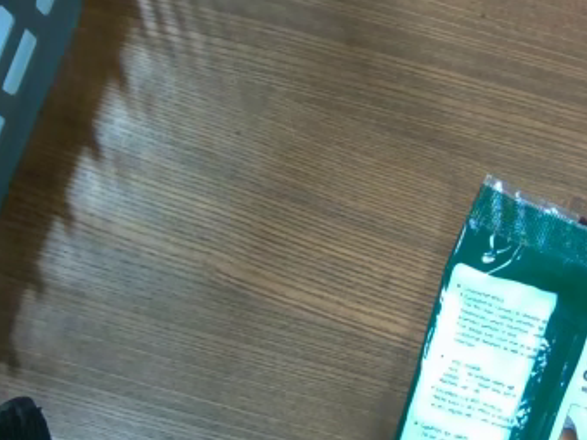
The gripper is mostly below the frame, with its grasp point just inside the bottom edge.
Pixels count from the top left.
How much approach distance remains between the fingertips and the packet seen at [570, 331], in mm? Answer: approximately 151 millimeters
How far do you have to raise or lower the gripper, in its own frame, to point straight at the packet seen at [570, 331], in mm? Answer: down 91 millimeters
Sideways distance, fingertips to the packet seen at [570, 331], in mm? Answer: right 110 millimeters
